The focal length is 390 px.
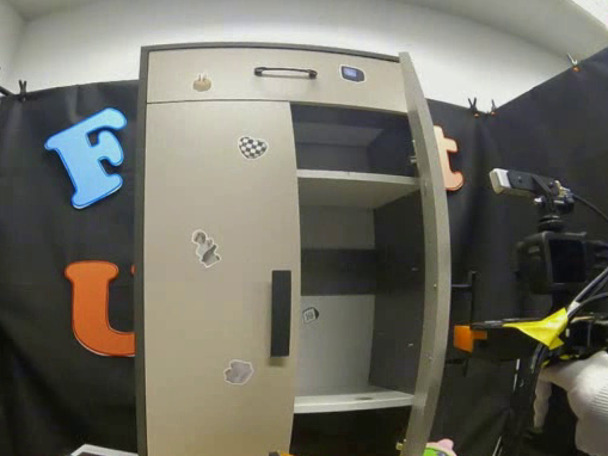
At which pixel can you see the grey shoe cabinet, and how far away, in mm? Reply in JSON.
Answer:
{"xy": [215, 78], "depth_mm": 629}

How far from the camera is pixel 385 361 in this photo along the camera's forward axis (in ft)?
2.581

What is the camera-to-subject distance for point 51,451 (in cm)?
76.4

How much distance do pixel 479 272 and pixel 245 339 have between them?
0.883 metres

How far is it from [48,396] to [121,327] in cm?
34.0

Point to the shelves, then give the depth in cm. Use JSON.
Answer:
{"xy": [352, 188], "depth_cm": 71.2}

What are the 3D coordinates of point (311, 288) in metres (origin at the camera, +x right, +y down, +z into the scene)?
(0.019, 0.155, 0.873)

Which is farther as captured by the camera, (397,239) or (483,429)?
(483,429)

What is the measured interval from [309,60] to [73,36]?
1.422 meters

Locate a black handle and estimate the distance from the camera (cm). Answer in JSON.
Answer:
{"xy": [278, 314], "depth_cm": 55.8}

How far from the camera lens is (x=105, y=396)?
849 millimetres

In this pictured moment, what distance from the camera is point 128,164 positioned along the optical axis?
39.23 inches

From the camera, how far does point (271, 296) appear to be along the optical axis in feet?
1.855

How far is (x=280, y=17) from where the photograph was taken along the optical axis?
61.73 inches

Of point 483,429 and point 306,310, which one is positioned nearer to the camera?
point 306,310

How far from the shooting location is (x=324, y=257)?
889mm

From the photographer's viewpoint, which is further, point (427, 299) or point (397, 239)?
point (397, 239)

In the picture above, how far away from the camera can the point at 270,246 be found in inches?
23.30

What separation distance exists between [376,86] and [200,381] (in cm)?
67.3

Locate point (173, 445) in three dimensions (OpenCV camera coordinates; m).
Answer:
(-0.191, 0.400, 0.497)
